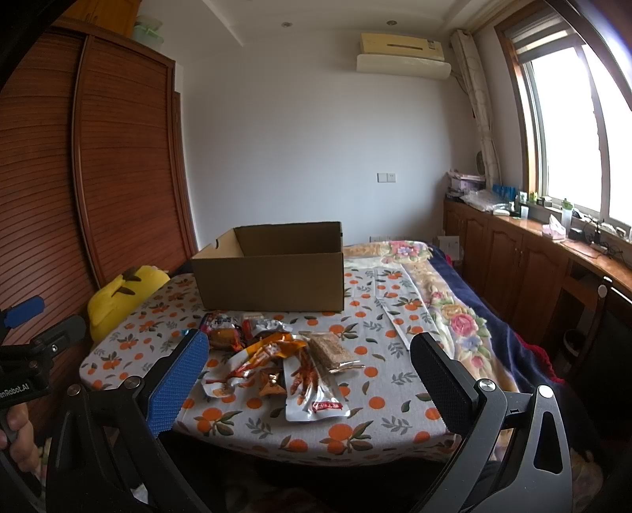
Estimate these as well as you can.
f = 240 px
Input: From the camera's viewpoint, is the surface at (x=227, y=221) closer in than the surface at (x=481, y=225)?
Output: No
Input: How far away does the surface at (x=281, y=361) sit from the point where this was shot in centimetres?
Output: Approximately 34.4 centimeters.
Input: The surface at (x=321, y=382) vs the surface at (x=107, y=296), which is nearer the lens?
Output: The closer one is the surface at (x=321, y=382).
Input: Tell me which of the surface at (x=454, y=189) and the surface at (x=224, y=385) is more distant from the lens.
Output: The surface at (x=454, y=189), by depth.
